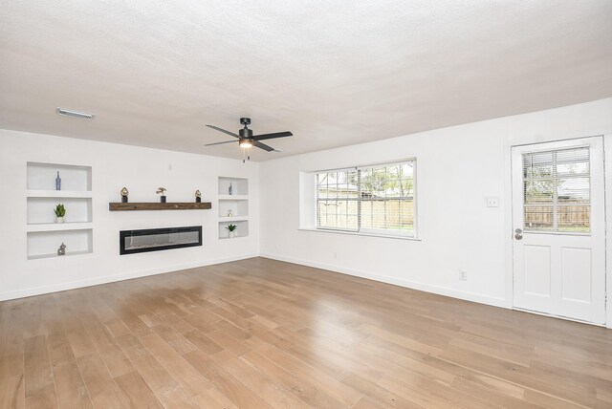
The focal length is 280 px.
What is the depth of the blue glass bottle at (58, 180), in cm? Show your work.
Edge pixels: (58, 170), (58, 190)
True size ≈ 33.6 cm
Size in pixels = 190 - 170 = 20 px
Depth = focal length * true size / size in pixels = 280 * 33.6 / 20 = 470.4 cm
